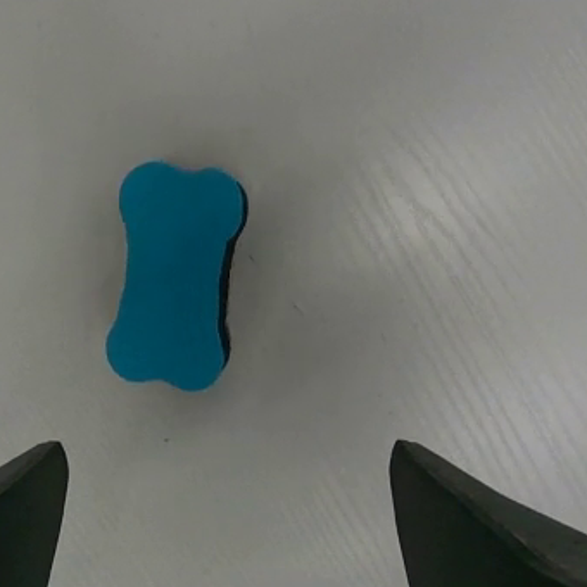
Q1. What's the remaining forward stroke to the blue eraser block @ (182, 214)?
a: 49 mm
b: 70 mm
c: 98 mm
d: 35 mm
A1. c

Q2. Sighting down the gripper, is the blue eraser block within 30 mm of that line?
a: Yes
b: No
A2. a

